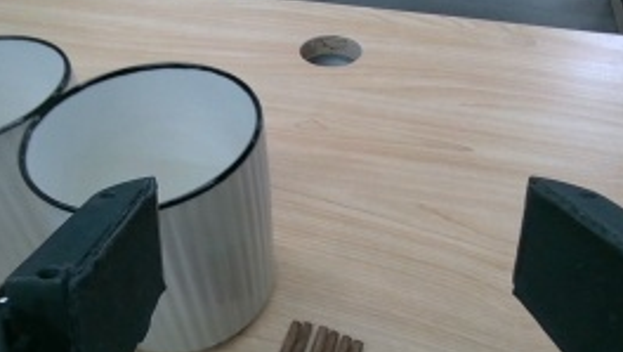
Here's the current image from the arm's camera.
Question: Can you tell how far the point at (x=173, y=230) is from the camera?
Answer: It's roughly 6.4 inches from the lens.

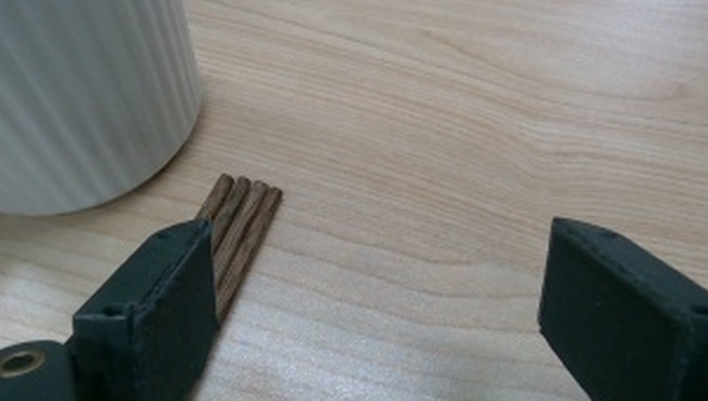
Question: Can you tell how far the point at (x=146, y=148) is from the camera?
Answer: It's roughly 5.6 inches from the lens.

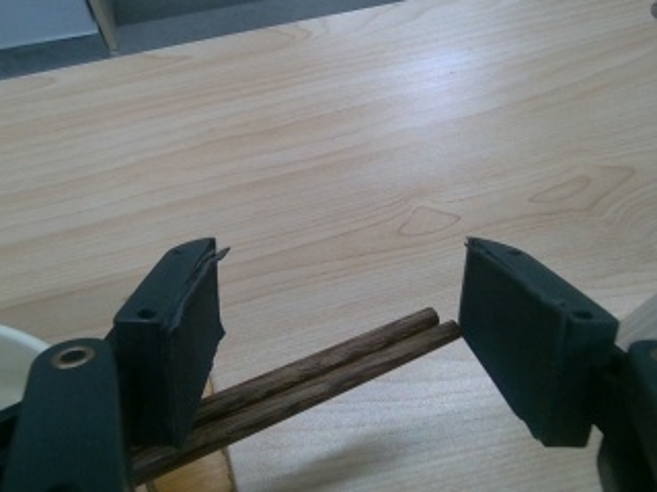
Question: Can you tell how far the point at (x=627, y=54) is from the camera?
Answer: It's roughly 11.6 inches from the lens.

